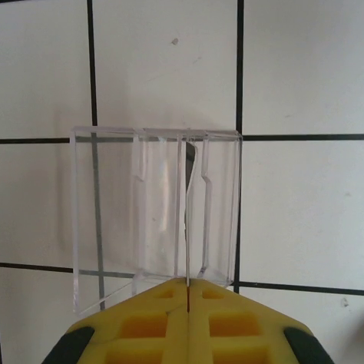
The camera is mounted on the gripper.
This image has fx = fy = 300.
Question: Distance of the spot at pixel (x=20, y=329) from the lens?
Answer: Approx. 25.0 cm

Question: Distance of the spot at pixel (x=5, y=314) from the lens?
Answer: Approx. 25.2 cm

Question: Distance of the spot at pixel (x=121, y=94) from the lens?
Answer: Approx. 20.8 cm

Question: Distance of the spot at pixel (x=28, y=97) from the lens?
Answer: Approx. 22.2 cm

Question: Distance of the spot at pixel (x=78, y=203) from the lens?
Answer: Approx. 22.5 cm

